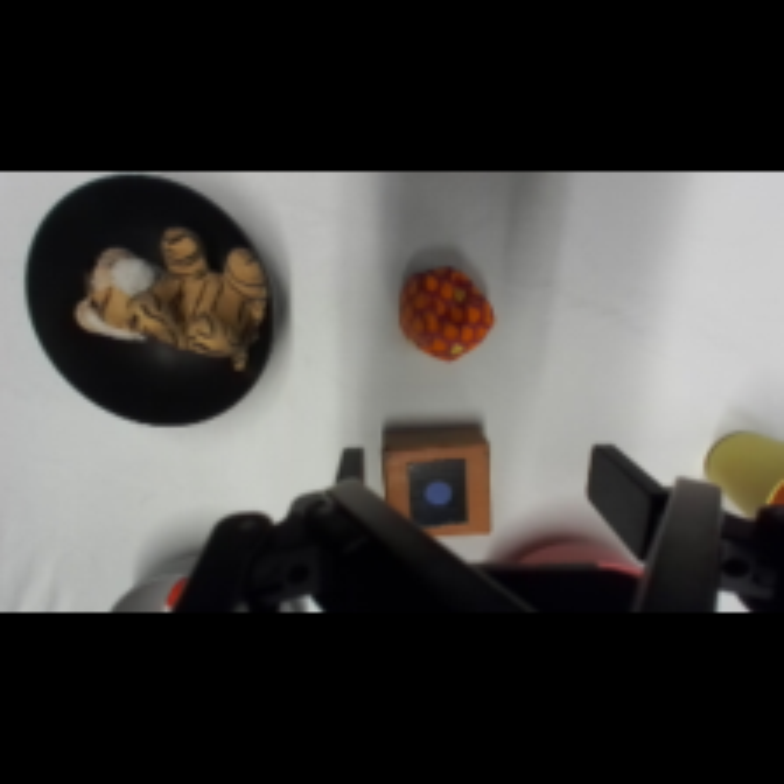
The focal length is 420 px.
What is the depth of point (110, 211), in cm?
30.8
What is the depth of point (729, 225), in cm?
33.9
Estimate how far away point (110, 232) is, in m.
0.33
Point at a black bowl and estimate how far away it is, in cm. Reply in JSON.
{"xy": [134, 379], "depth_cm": 34.7}
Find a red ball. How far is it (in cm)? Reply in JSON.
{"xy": [446, 313], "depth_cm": 31.2}
